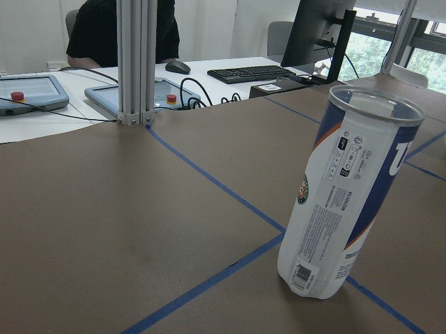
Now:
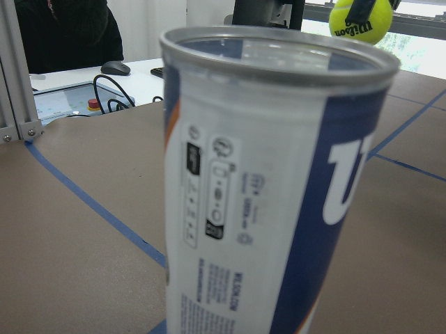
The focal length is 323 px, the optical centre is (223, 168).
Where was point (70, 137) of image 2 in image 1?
[174, 125]
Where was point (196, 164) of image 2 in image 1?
[343, 145]
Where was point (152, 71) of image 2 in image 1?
[208, 72]
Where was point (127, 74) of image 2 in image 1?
[188, 73]
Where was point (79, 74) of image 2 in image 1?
hidden
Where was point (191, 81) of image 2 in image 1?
[349, 115]
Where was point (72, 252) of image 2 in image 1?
[201, 200]
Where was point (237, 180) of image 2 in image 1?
[360, 152]
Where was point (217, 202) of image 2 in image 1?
[349, 160]
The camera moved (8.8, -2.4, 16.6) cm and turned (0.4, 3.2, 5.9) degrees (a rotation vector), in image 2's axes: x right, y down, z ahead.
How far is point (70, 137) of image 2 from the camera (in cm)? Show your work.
Match in image 1: (174, 125)
Lens distortion: small
With the camera's turn undone = (174, 125) rotated by (-0.4, -3.2, -5.9) degrees = (151, 133)
Shift in x = 151 - 70 = 81 px
Pixels from centre = 151 - 223 = -72 px
Depth = (focal length × move right - pixels from centre × move ahead) / shift = (323 × 8.8 - (-72) × 16.6) / 81 = (2842.4 - (-1195.2)) / 81 = 4037.6 / 81 = 49.8 cm
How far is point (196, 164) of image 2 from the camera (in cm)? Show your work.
Match in image 1: (343, 145)
Lens distortion: small
With the camera's turn undone = (343, 145) rotated by (-0.4, -3.2, -5.9) degrees = (320, 137)
Shift in x = 320 - 196 = 124 px
Pixels from centre = 320 - 223 = 97 px
Depth = (focal length × move right - pixels from centre × move ahead) / shift = (323 × 8.8 - 97 × 16.6) / 124 = (2842.4 - 1610.2) / 124 = 1232.2 / 124 = 9.9 cm
